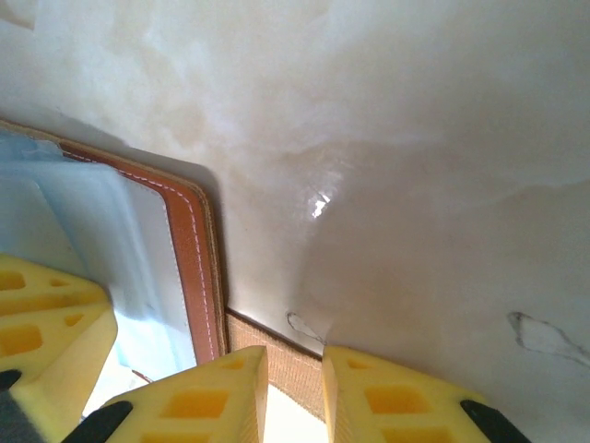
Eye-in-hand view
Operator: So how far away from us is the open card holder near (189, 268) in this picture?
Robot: 0.098 m or so.
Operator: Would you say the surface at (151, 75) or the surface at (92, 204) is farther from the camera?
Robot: Farther: the surface at (92, 204)
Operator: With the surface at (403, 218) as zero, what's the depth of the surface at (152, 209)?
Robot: Around 0.030 m deeper.
